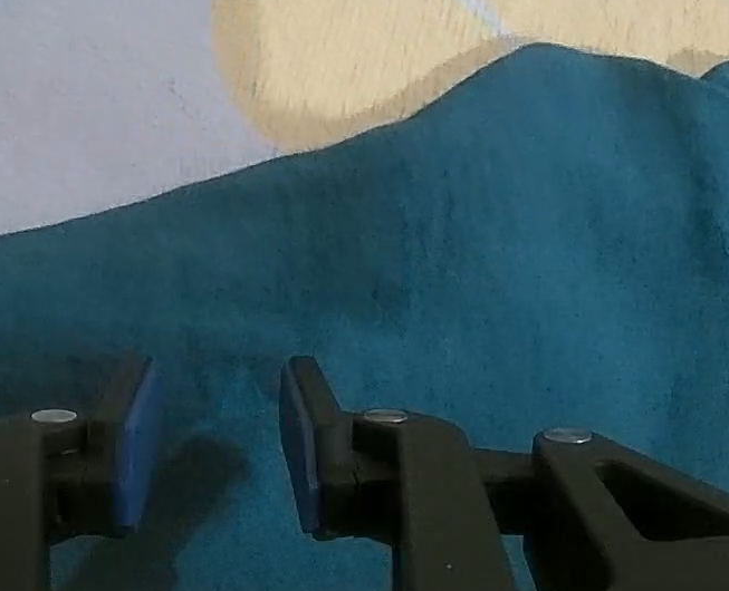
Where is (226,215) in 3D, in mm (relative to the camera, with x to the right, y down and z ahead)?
(-29, -16, 171)

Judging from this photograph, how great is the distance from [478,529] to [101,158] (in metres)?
0.173

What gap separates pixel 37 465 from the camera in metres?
0.085

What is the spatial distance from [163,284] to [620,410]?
0.101m

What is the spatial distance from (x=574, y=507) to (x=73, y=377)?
105 mm

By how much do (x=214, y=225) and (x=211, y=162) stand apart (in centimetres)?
5.5

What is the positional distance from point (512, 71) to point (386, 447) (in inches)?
4.83

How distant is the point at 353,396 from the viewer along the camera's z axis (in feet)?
0.530

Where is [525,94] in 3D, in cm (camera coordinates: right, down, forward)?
(3.9, -4.7, 19.2)

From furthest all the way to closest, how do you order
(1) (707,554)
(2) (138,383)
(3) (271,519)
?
(3) (271,519), (2) (138,383), (1) (707,554)

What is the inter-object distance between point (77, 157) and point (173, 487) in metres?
0.108

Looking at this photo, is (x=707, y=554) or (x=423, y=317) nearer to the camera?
(x=707, y=554)

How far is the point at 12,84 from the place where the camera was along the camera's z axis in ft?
0.739

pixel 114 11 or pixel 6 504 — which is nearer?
pixel 6 504

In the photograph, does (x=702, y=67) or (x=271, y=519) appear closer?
(x=271, y=519)

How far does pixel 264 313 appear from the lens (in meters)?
0.163

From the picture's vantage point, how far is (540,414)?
169 mm

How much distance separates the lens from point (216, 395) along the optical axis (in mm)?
159

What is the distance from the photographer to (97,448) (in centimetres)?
9.9

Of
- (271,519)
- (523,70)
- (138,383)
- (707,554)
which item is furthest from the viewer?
(523,70)

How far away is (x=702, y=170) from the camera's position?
0.637 feet

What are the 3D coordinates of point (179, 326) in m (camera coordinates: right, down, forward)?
(-0.036, 0.006, 0.161)

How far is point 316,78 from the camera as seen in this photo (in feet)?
0.749
